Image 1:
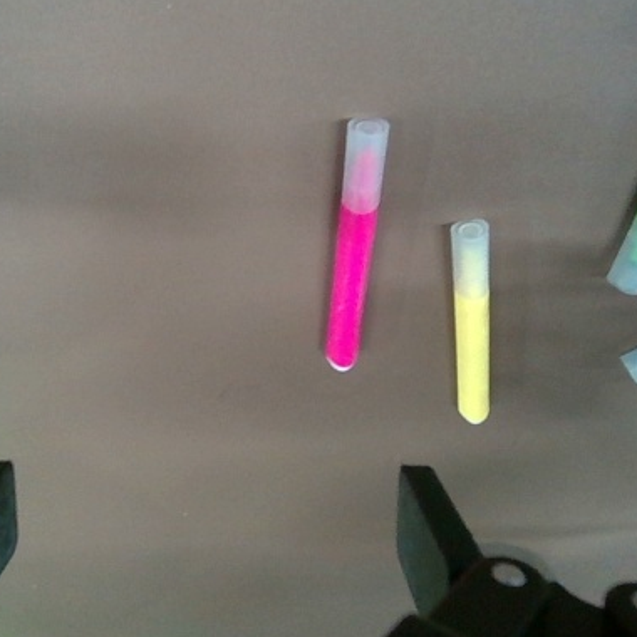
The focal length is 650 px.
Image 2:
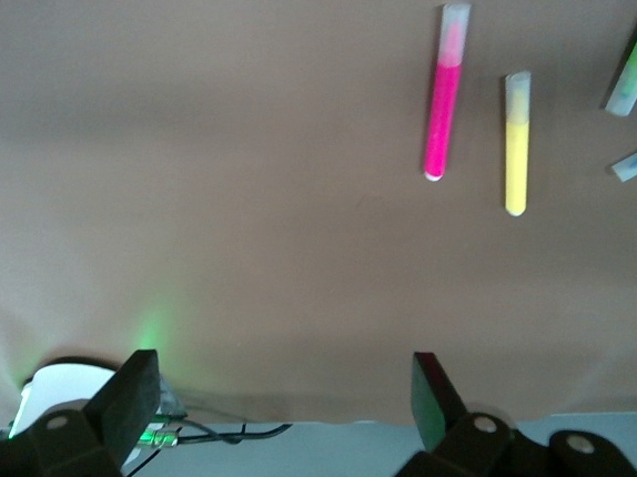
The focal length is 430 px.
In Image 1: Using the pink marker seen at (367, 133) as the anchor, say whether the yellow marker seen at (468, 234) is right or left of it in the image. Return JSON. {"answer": "right"}
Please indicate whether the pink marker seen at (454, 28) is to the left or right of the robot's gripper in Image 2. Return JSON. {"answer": "right"}
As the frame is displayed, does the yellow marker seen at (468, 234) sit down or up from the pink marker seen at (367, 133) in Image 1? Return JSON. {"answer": "down"}
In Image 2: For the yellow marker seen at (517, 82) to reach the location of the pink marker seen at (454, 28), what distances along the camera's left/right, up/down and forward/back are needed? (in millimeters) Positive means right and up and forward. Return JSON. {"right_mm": -52, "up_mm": 26, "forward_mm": -26}
